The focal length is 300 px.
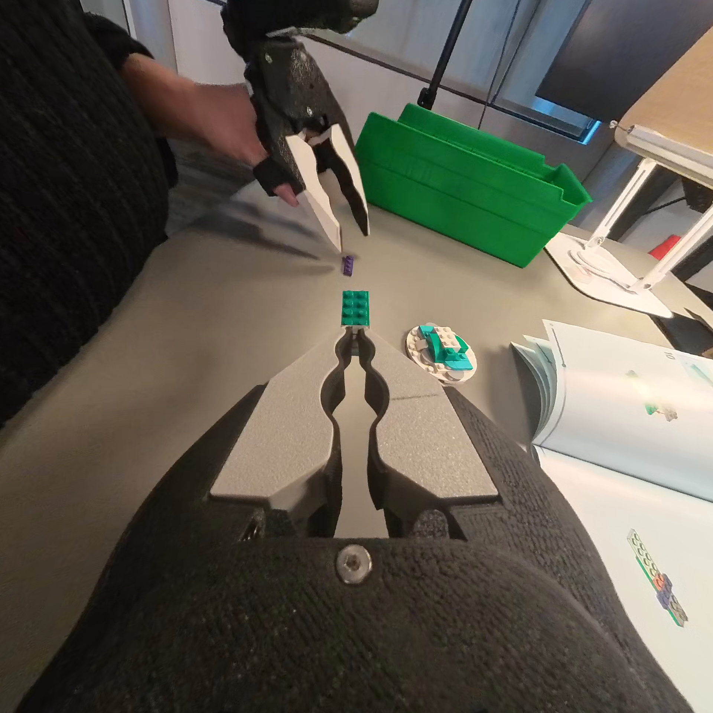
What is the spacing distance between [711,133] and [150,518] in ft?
2.103

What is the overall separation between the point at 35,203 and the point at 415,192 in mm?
382

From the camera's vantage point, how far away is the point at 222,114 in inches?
10.41

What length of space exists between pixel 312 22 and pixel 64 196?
192 mm

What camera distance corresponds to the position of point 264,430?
8.0 cm

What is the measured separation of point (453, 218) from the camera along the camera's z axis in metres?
0.410

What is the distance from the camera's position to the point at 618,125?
480 mm

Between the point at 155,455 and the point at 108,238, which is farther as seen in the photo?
the point at 108,238

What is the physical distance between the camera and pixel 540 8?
1.882 m

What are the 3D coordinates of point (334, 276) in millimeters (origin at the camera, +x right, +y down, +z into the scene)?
(-22, -79, 296)

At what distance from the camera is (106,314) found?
0.190 metres

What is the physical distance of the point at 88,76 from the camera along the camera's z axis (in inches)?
6.37

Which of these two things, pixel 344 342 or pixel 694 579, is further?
pixel 694 579

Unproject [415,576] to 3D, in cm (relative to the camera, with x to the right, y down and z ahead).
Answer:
(1.0, 3.6, 4.9)

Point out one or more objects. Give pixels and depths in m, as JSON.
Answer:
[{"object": "teal plate", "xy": [355, 308], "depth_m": 0.171}, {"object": "open instruction booklet", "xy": [617, 405], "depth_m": 0.210}, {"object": "green bin", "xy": [455, 193], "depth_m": 0.387}]

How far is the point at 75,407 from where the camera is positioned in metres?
0.158

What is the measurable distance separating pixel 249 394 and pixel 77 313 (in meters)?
0.142

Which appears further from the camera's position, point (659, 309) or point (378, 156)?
point (659, 309)
